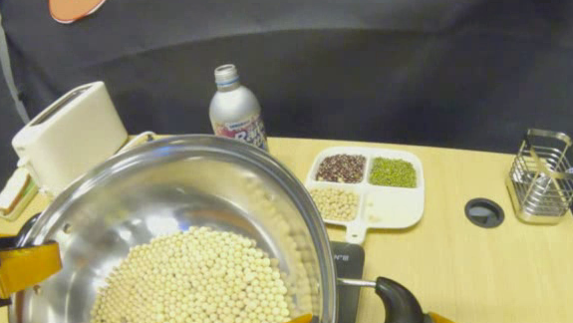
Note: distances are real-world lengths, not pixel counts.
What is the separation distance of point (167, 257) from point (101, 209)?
0.08m

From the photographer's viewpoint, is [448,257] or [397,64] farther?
[397,64]

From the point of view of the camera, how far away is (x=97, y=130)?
0.57m

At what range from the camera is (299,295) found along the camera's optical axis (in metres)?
0.18

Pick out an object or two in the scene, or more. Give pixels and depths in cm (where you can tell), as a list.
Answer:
- cooktop (342,265)
- wire holder (544,177)
- pot (161,186): 26.0 cm

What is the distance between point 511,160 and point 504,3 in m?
0.31

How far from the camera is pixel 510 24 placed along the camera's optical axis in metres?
0.40

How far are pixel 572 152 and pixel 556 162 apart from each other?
0.094ft

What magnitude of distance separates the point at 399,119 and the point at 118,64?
694mm

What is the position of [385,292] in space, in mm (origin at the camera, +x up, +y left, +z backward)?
(-61, -39, -116)

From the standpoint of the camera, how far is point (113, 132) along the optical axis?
2.039ft

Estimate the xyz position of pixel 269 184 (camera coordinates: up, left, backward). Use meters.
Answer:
(-0.017, 0.011, -0.209)

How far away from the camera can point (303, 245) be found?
0.17 meters

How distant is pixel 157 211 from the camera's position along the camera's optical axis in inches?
10.37

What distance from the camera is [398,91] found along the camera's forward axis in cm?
55.8

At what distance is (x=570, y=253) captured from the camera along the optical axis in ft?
0.82

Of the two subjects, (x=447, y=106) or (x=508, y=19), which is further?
(x=447, y=106)
